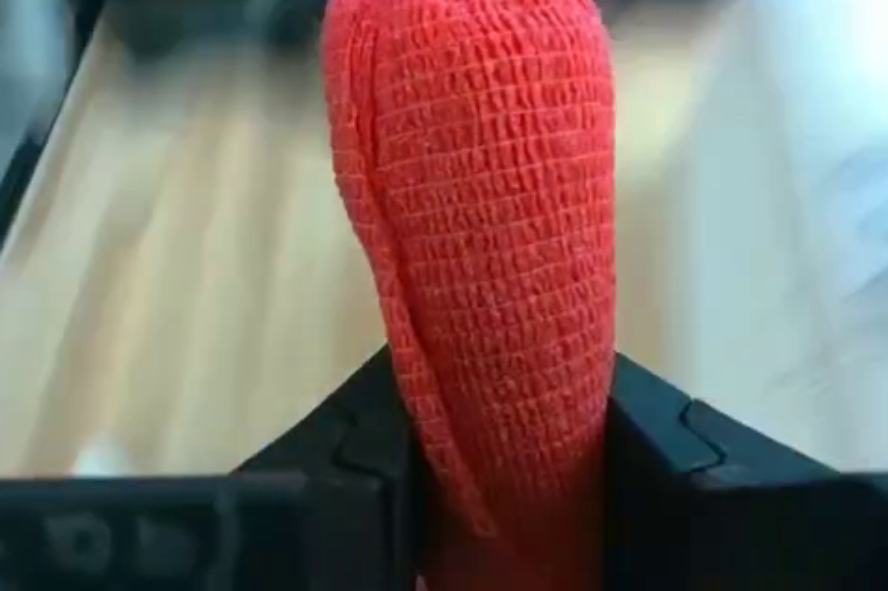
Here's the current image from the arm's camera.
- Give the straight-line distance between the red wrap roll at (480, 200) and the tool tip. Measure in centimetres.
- 4.9 cm
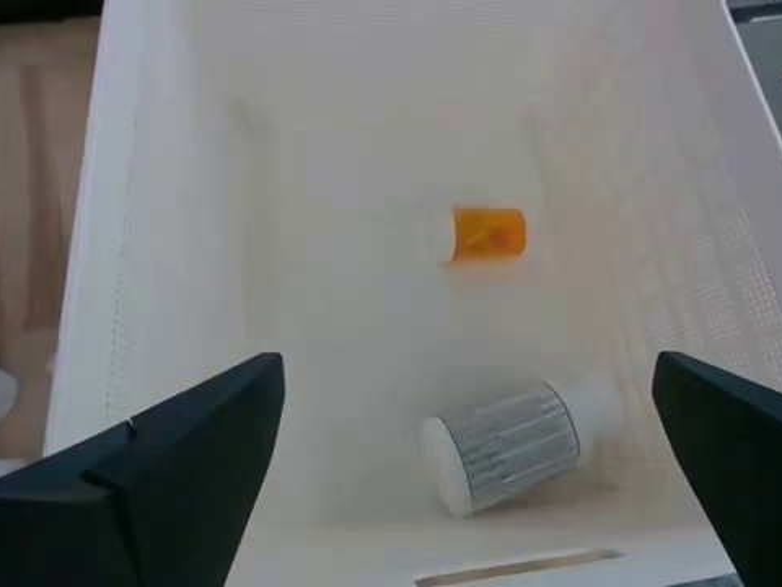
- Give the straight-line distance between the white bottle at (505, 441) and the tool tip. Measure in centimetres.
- 22.3 cm
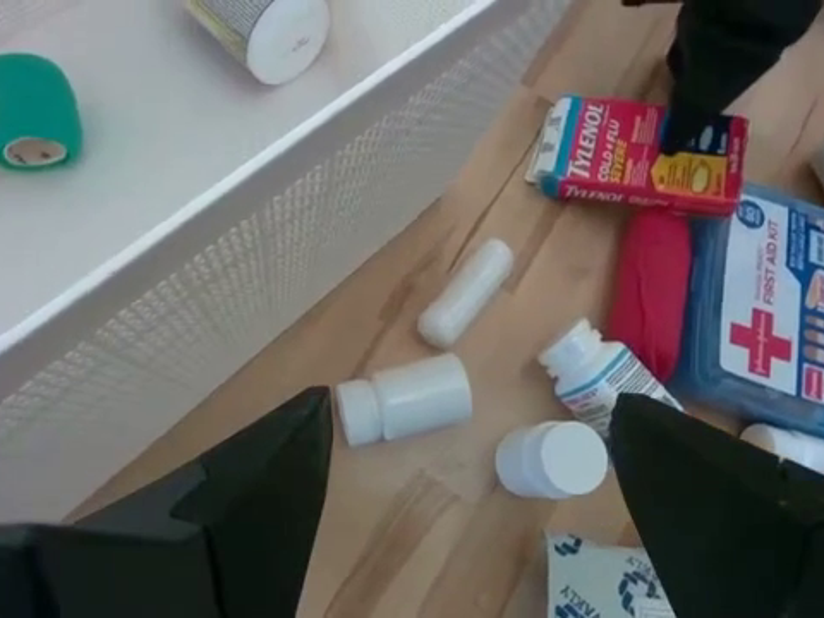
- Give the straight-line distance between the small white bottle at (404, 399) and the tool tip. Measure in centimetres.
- 22.5 cm
